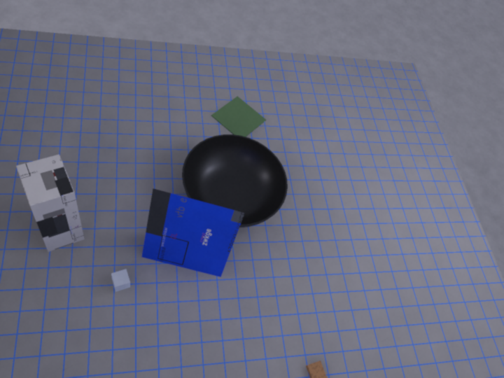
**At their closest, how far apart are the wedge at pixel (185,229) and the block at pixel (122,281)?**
3.6 cm.

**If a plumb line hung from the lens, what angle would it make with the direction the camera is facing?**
33 degrees.

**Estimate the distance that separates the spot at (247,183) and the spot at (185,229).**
20.4 cm.

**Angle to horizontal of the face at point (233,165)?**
34 degrees.

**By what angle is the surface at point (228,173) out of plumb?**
81 degrees.

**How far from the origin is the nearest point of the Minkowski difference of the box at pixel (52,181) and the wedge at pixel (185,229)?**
9.5 cm.

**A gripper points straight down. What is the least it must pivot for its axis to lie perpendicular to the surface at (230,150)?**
53 degrees.

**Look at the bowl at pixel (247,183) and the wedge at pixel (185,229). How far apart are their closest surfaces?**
2.5 cm.

